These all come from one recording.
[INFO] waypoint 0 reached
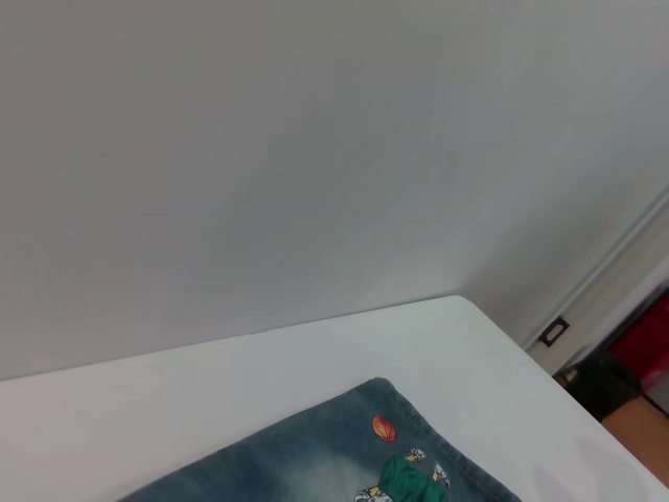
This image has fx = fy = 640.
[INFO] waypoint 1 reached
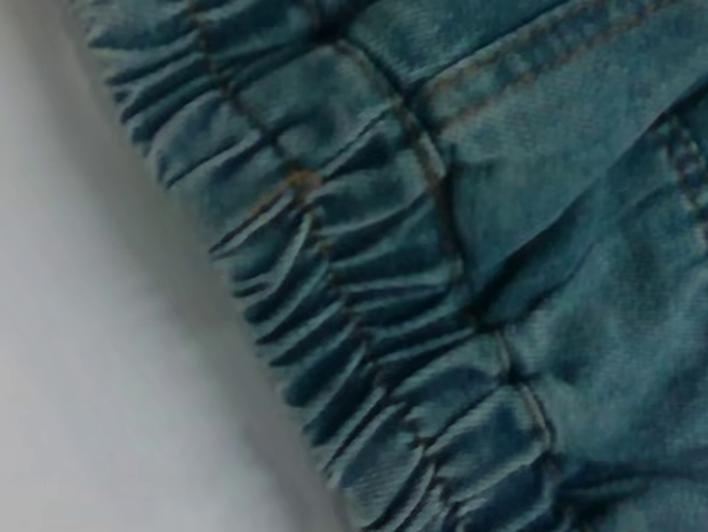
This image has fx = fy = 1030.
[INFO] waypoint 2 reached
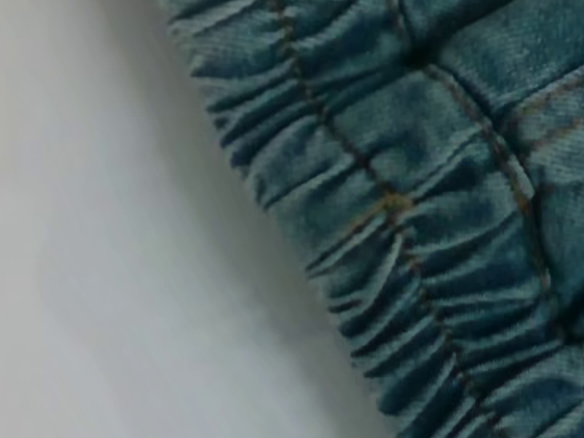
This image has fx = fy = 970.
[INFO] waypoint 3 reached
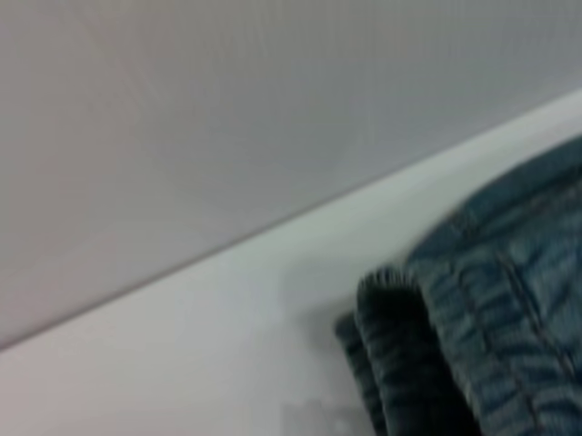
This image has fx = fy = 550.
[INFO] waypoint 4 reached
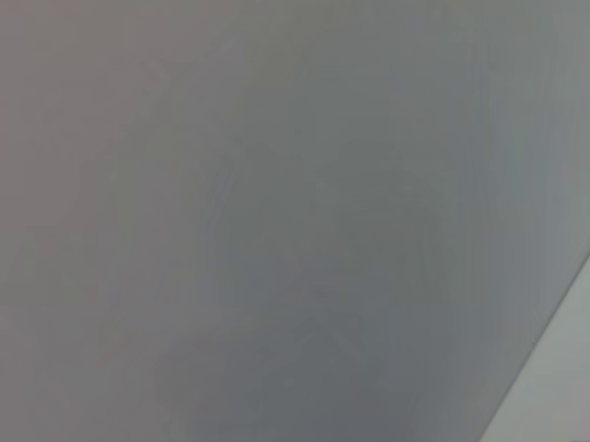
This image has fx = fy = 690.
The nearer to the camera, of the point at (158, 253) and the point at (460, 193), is the point at (158, 253).
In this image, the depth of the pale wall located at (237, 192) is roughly 31.3 centimeters.
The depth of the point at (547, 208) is 48.6 centimeters.
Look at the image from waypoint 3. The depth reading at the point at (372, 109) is 28.7 centimeters.
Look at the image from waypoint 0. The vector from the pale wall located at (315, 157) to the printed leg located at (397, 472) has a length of 28.8 centimeters.
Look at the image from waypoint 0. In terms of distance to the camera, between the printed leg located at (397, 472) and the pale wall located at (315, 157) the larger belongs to the printed leg.
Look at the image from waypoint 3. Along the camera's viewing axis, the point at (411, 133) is 31.9 centimeters out.
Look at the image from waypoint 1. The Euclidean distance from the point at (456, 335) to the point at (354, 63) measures 5.9 centimeters.
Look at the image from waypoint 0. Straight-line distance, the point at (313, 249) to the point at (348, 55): 20.1 centimeters.
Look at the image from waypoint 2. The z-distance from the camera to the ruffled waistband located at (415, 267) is 18.4 centimeters.
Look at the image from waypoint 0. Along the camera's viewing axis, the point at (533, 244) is 95.5 centimeters out.
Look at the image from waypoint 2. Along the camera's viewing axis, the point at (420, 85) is 18.2 centimeters out.
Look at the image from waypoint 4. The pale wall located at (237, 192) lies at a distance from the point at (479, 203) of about 18.4 centimeters.
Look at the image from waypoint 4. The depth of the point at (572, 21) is 45.1 centimeters.
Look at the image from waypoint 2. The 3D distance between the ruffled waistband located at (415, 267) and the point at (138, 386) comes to 5.8 centimeters.
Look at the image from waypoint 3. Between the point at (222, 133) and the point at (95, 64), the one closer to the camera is the point at (95, 64).
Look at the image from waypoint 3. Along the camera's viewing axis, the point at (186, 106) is 23.9 centimeters out.
